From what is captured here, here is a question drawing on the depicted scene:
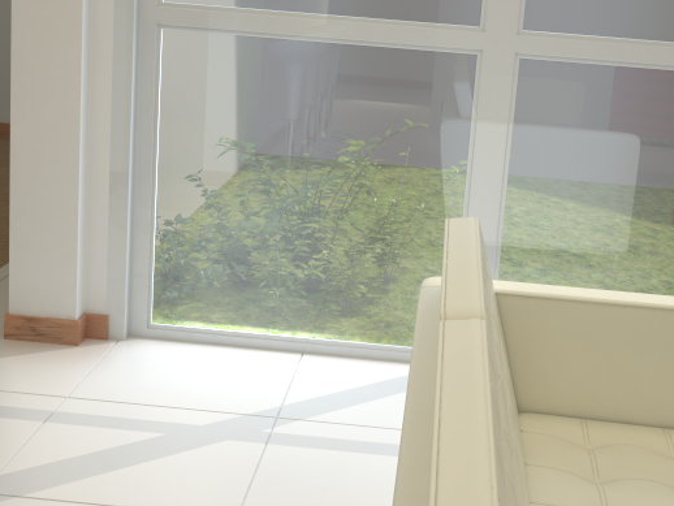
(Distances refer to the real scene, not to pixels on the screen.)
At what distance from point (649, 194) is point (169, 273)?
1.82 m

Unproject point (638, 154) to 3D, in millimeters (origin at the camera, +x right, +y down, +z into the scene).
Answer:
(1089, -357, 4113)

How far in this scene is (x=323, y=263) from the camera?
14.2 ft

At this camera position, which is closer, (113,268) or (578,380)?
(578,380)

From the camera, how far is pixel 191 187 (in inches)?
170

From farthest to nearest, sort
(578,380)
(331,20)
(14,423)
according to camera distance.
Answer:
1. (331,20)
2. (14,423)
3. (578,380)

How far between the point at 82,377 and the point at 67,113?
3.07ft

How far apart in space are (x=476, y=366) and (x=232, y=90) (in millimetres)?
2712

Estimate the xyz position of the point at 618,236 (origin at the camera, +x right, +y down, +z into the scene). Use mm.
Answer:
(1035, -62, 4194)

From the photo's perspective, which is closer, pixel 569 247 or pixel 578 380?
pixel 578 380

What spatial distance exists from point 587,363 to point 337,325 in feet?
5.75

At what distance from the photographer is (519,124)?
4.13 m

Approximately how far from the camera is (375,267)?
14.2ft

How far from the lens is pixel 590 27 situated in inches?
158

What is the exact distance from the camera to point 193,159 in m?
4.29

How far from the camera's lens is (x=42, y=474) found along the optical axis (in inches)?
131

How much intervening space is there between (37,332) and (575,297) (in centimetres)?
234

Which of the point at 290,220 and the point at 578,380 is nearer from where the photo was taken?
the point at 578,380

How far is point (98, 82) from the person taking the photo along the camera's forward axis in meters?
4.19

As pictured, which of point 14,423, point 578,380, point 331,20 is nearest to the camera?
point 578,380

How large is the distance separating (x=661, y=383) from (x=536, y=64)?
1663 mm

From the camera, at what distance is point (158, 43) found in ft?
13.7

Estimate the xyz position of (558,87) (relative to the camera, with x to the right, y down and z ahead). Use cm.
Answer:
(80, -59, 408)
